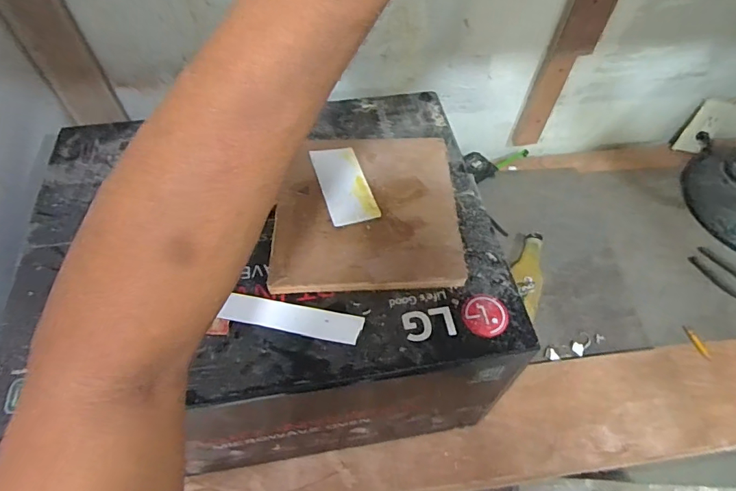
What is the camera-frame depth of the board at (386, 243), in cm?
55.9
